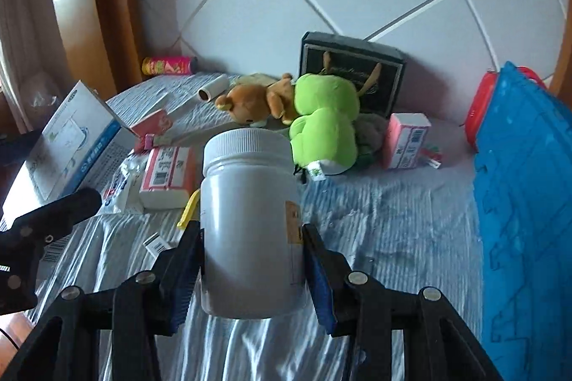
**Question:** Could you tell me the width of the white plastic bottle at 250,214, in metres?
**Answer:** 0.041 m

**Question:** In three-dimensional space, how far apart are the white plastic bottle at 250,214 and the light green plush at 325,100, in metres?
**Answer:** 0.425 m

